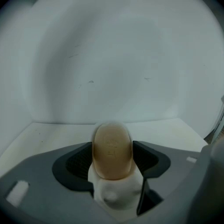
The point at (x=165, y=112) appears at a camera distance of 229 millimetres.
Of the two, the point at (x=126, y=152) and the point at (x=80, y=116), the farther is the point at (x=80, y=116).
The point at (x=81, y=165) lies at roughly 57 millimetres from the camera.
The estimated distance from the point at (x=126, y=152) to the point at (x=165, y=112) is 255 millimetres.
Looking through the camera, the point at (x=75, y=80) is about 181 millimetres away.
